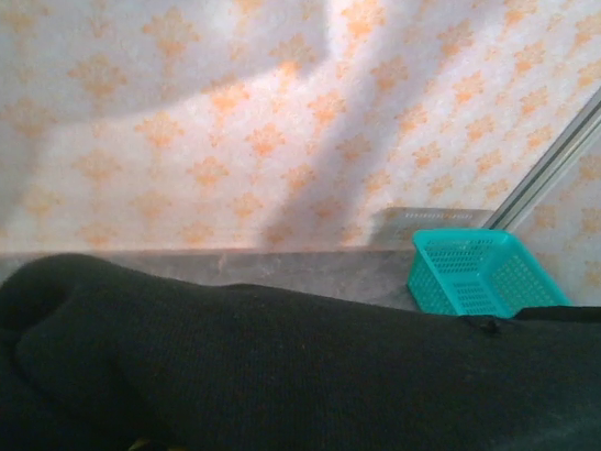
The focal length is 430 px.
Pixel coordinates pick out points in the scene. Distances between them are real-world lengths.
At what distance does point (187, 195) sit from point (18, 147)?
214 millimetres

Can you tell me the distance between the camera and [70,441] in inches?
3.50

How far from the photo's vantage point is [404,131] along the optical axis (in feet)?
2.184

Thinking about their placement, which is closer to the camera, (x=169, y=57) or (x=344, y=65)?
(x=169, y=57)

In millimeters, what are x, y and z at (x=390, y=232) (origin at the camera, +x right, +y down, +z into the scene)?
(177, 14, 850)

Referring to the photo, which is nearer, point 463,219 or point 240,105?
point 240,105

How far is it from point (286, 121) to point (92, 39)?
0.813 ft

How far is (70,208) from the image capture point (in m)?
0.579

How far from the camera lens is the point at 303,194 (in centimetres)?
69.9

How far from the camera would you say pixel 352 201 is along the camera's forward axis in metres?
0.749

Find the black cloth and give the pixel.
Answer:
(280, 381)

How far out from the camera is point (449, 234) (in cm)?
78.2

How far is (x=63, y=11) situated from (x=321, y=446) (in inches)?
19.00

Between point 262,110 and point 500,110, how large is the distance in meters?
0.396

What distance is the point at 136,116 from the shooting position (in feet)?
1.683

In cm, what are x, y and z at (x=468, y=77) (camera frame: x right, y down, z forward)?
(24.3, -21.4, 62.4)

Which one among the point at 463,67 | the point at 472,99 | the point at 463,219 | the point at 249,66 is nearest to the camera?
the point at 249,66

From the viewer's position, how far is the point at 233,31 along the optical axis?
0.475 metres
